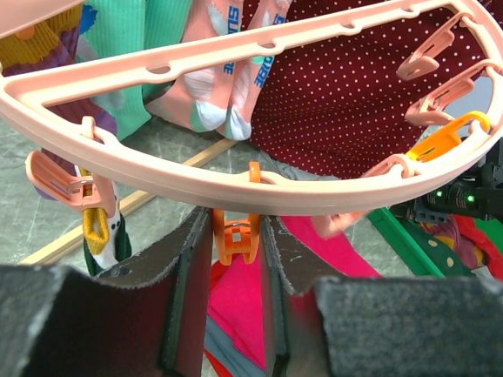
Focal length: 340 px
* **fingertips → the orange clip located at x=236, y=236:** 1.1 centimeters
